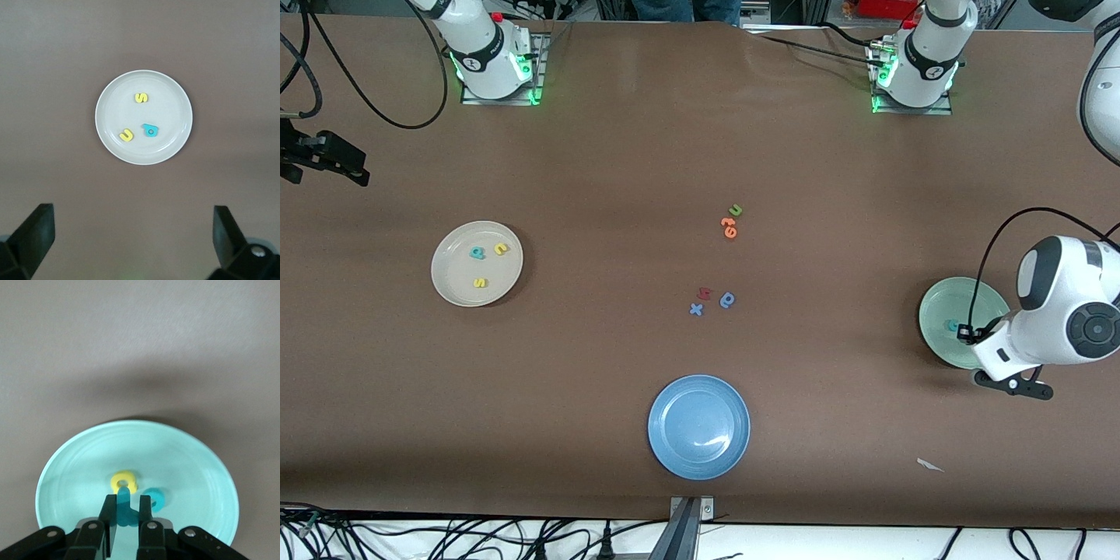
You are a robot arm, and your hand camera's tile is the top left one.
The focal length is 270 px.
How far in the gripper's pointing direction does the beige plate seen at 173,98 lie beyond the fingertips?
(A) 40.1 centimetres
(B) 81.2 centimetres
(A)
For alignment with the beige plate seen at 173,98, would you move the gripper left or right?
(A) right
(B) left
(A)
